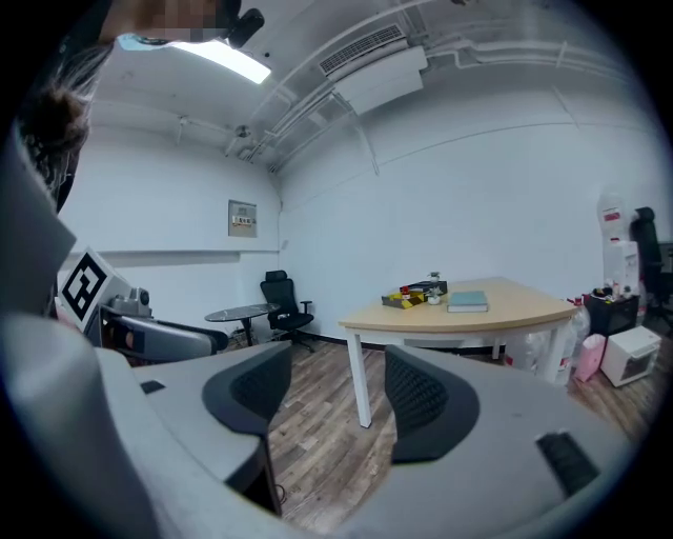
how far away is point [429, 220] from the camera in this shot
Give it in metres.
It's roughly 1.39 metres from the lens.

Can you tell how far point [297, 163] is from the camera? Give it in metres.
Roughly 2.45 metres from the viewpoint.

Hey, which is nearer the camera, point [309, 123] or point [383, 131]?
It looks like point [383, 131] is nearer.

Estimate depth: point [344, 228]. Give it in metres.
1.97 metres from the camera.

